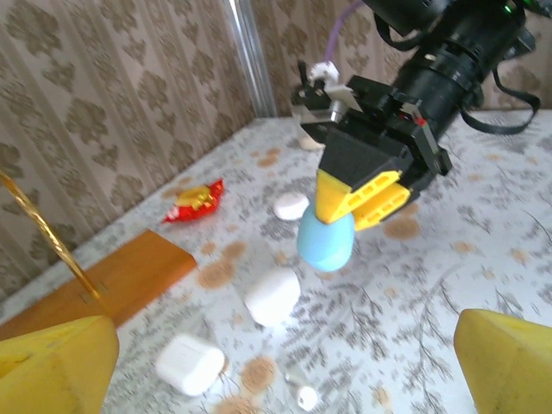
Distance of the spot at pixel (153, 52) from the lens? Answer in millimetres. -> Around 611 millimetres.
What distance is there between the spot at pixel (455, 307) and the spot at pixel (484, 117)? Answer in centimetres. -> approx 41.6 centimetres
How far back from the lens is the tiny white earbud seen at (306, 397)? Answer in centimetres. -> The depth is 24.2 centimetres.
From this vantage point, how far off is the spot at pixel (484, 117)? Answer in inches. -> Around 22.2 inches.
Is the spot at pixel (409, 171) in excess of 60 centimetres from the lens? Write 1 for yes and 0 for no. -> 0
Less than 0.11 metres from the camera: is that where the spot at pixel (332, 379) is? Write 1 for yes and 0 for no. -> 0
